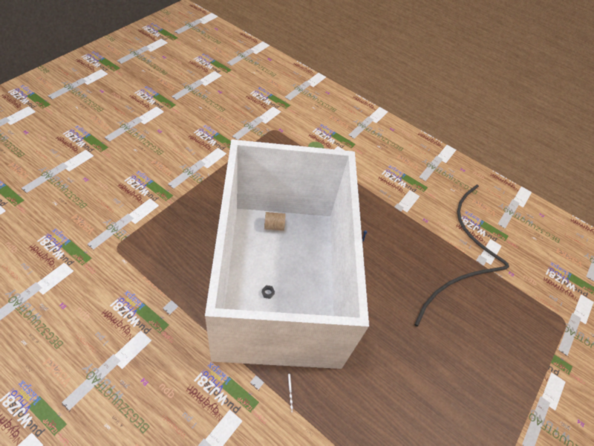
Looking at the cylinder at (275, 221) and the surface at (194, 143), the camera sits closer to the cylinder at (275, 221).
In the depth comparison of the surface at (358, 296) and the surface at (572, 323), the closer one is the surface at (358, 296).
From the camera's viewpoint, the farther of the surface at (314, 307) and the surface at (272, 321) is the surface at (314, 307).
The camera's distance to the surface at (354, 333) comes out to 0.558 meters.
